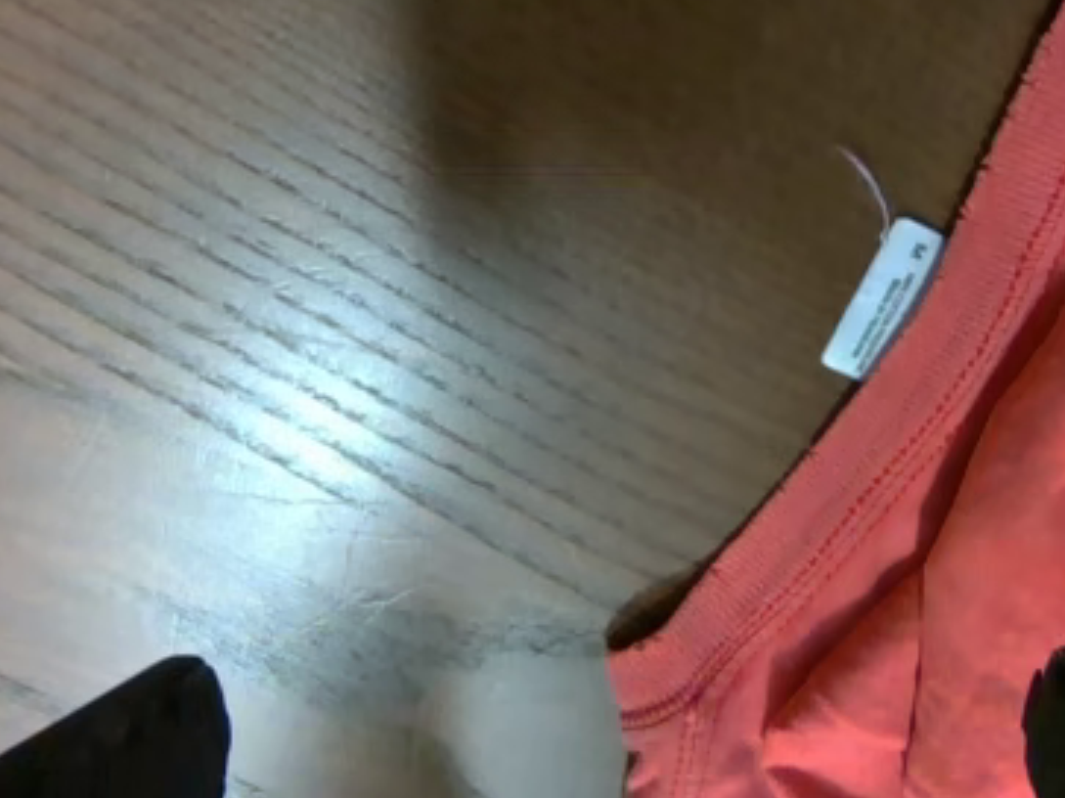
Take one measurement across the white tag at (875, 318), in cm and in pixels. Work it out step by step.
Physical size ≈ 3.2 cm
Edge pixels: (846, 373), (924, 226)
Size in the image = √((924 - 846)² + (373 - 226)²) = 166 px
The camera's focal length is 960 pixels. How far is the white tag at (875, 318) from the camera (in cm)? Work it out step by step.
Depth = focal length × physical size / size in the image = 960 × 3.2 / 166 = 18.5 cm
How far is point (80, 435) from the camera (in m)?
0.177
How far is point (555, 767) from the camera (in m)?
0.213
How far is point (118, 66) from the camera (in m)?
0.157
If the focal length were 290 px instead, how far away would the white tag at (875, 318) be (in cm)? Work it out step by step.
Depth = focal length × physical size / size in the image = 290 × 3.2 / 166 = 5.6 cm
